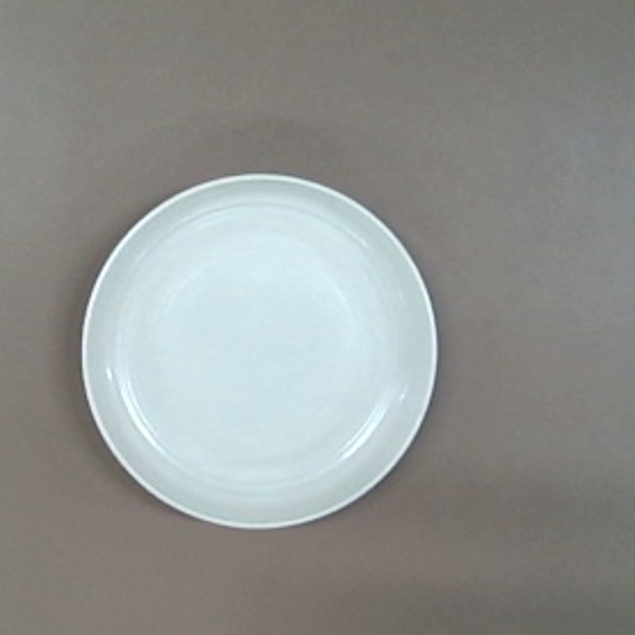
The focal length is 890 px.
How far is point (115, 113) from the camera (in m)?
0.495
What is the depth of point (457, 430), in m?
0.528
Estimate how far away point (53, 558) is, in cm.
53.4
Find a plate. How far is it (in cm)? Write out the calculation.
Location: (256, 332)
Edge pixels: (83, 351), (435, 351)
Apparent size = 435 - 83 = 352 px
Physical size: about 19.9 cm
Distance from the camera = focal length * physical size / apparent size = 890 * 19.9 / 352 = 50.3 cm
